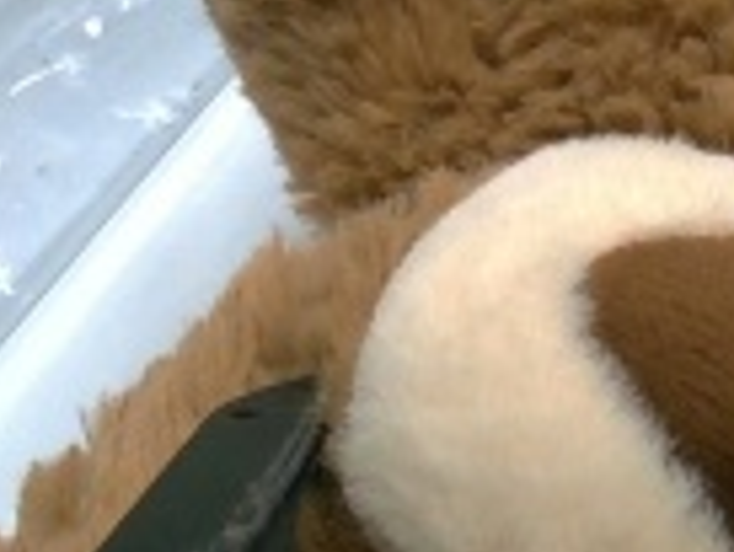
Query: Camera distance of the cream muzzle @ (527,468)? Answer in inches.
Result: 3.1
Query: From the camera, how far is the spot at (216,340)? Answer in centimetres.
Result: 11.5
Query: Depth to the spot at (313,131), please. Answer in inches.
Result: 6.1
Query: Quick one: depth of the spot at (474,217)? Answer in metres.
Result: 0.092
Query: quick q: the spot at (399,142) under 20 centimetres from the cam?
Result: yes
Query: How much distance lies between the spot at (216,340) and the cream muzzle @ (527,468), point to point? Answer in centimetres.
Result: 4.4
